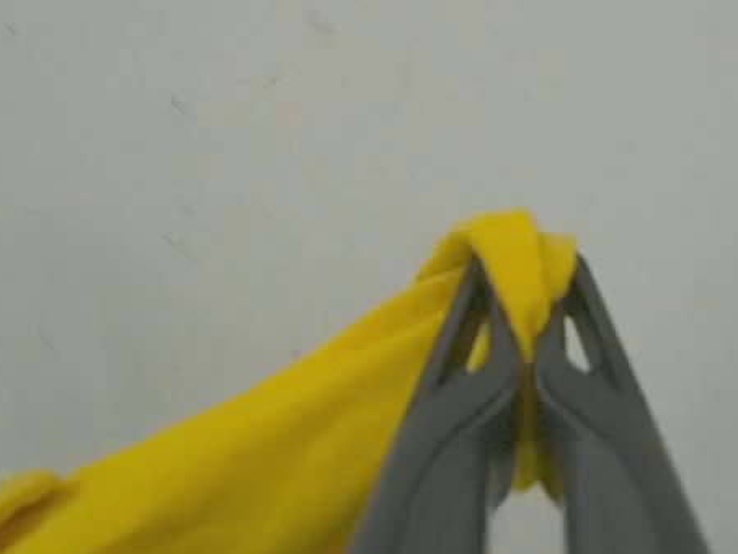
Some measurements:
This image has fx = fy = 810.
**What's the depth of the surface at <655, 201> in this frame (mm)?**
425 millimetres.

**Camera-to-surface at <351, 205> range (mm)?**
499 millimetres.

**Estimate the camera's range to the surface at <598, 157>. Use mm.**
430 millimetres.

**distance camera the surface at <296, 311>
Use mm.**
539 millimetres.

